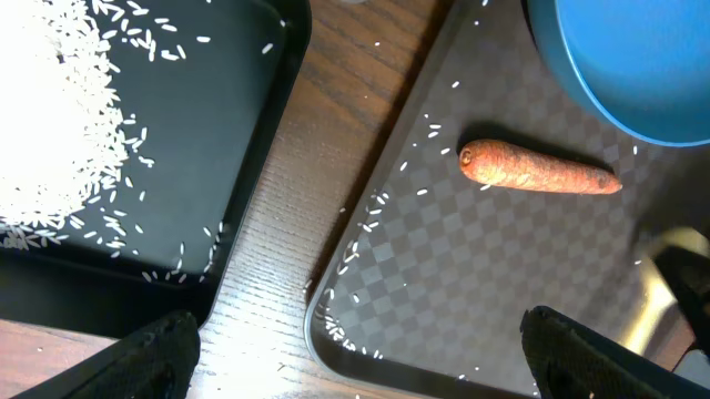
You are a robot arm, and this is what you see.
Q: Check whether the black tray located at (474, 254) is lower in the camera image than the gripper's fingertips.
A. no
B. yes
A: A
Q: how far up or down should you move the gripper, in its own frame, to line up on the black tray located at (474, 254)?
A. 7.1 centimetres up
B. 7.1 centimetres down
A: B
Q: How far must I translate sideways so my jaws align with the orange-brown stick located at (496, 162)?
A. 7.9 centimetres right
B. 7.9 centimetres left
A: A
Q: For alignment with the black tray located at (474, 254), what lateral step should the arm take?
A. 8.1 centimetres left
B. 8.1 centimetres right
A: B
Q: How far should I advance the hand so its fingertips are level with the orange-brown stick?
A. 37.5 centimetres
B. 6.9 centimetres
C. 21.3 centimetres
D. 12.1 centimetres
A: D
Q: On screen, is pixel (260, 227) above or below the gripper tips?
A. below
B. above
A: B
